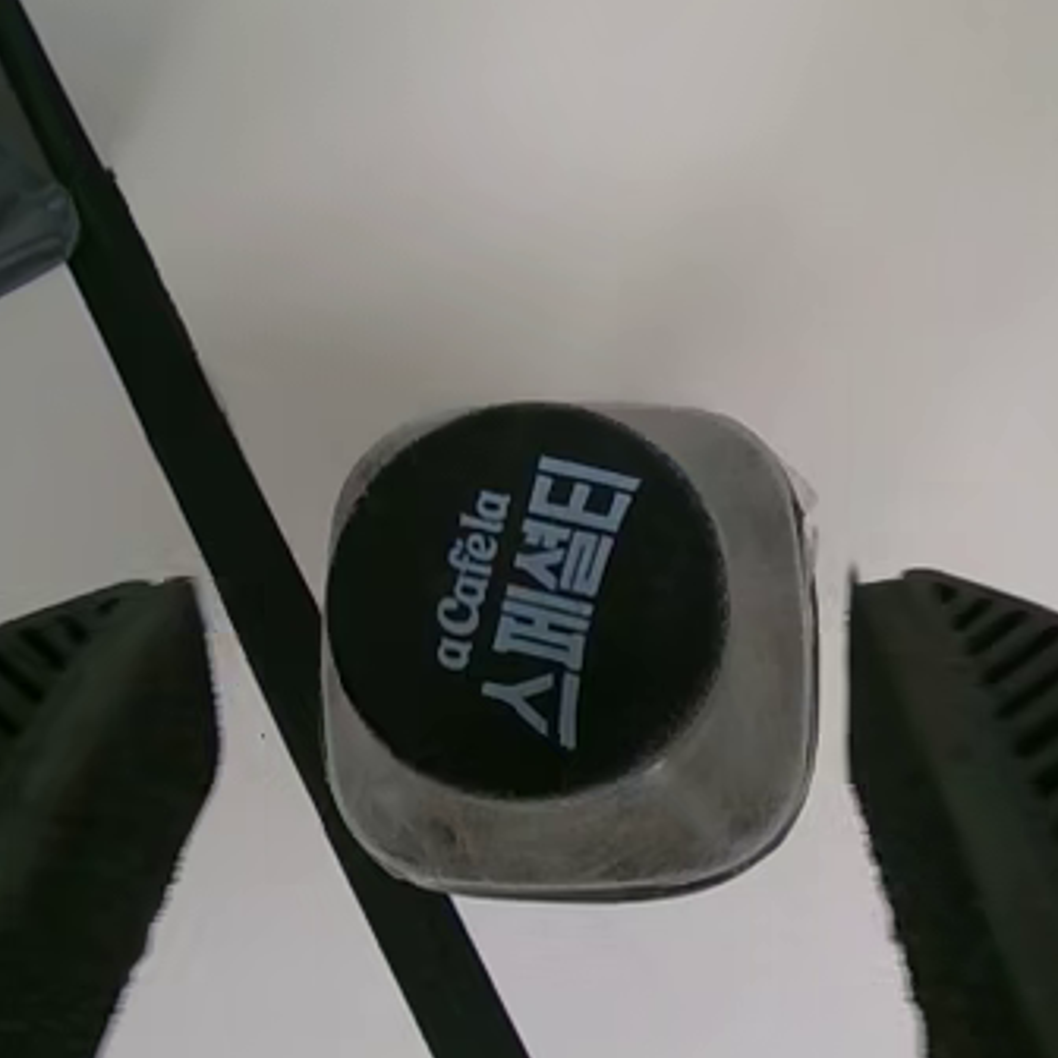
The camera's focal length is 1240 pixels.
Input: gripper aperture needed for the round black cap at <530, 587> in cm?
Output: 3.8 centimetres
Input: At what distance from the camera does the round black cap at <530, 587> appear in cm?
Output: 11.8 centimetres
